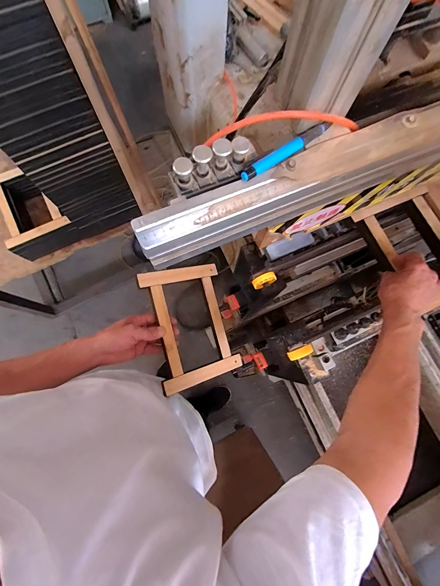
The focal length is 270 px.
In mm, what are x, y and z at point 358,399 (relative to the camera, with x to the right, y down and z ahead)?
(182, 141, 356)

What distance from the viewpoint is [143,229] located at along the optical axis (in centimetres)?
27.5

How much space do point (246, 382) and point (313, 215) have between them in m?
1.26

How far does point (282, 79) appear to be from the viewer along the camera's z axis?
0.30 meters

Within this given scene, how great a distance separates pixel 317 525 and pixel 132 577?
0.493 feet

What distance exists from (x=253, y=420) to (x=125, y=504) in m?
1.40

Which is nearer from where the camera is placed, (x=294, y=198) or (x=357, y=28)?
(x=357, y=28)

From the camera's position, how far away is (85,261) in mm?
1601

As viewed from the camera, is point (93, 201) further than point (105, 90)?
Yes

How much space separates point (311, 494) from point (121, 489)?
16.8cm

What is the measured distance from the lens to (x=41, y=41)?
395 millimetres

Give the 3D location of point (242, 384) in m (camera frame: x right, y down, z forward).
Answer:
(0.127, 0.513, 1.511)

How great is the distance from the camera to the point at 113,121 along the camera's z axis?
557 millimetres

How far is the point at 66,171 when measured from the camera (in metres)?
0.61

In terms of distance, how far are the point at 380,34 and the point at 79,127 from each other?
1.750 feet

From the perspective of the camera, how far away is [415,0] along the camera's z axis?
1.522ft

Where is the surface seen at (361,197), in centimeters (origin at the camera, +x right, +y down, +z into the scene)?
(22.3, -15.1, 42.7)

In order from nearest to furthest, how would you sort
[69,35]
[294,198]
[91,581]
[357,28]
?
[91,581], [357,28], [294,198], [69,35]

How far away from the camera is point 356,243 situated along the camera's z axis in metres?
0.71

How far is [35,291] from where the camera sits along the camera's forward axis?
165.6 cm

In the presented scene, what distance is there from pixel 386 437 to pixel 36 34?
2.273 feet

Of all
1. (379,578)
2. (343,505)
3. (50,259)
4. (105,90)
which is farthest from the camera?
(379,578)

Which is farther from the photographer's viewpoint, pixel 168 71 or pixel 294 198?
pixel 168 71
